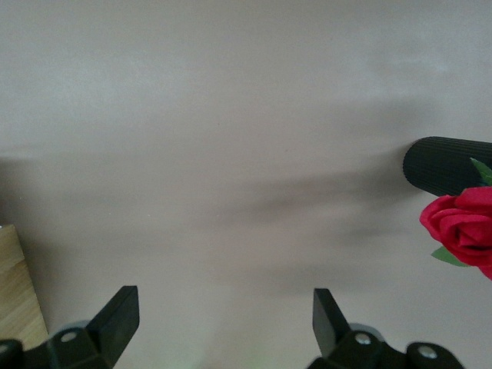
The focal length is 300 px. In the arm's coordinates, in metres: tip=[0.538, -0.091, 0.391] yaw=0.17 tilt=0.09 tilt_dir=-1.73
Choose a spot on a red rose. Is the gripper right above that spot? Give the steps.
Red rose: at (457, 221)
Where the gripper would land: (246, 174)
Error right in the picture ≈ 0.156 m
Error up in the picture ≈ 0.024 m (as if seen from straight overhead; perspective puts the point's pixel below the landing spot)
Picture right, in the arm's axes = (cos(yaw), sin(yaw)) = (cos(0.17), sin(0.17)) = (0.986, 0.169)
Picture up, in the arm's axes = (-sin(yaw), cos(yaw)) = (-0.169, 0.986)
Move = error right × picture right + error up × picture up = 0.156 × (0.986, 0.169) + 0.024 × (-0.169, 0.986) = (0.150, 0.050) m
New position = tip + move = (0.538, -0.091) + (0.150, 0.050) = (0.688, -0.041) m
Distance to move = √(0.150² + 0.050²) = 0.158 m
Lined up (within 0.02 m)? 0.158 ≥ 0.02, so no
